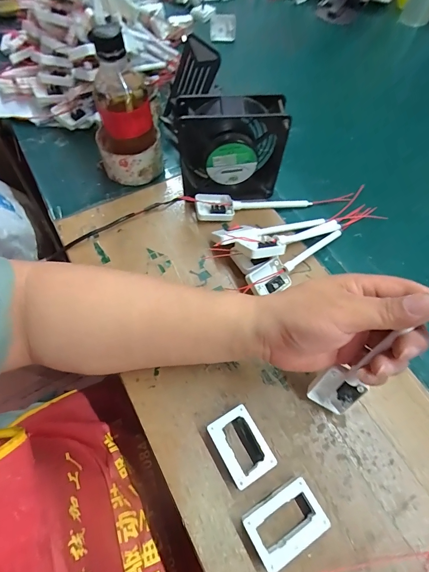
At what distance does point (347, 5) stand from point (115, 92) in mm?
634

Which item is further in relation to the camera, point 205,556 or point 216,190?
point 216,190

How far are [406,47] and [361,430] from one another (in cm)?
81.3

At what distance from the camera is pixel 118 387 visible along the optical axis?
1.438ft

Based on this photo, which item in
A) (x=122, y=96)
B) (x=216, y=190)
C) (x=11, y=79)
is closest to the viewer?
(x=122, y=96)

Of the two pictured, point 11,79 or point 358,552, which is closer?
point 358,552

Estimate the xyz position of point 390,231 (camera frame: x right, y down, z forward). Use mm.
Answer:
(232, -72, 399)

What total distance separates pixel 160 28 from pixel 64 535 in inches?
29.71

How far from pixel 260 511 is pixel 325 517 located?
0.172 ft

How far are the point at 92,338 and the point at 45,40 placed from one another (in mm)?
432

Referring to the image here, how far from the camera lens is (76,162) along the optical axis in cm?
44.5

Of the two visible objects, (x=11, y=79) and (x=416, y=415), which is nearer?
(x=416, y=415)

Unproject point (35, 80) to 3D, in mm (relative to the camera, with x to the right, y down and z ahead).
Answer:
(-268, -306, 452)

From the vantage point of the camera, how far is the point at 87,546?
26.3cm

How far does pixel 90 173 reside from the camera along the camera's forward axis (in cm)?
43.3

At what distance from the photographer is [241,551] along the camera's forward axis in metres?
0.245

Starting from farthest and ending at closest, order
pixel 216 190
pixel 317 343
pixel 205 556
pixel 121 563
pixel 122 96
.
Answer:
pixel 216 190, pixel 122 96, pixel 121 563, pixel 205 556, pixel 317 343

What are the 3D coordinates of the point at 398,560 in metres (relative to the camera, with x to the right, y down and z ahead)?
(0.149, 0.222, 0.244)

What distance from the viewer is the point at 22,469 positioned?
231 mm

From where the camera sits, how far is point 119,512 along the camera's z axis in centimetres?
30.8

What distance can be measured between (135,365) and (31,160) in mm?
354

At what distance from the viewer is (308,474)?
10.64 inches

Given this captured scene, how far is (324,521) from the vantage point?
0.243m
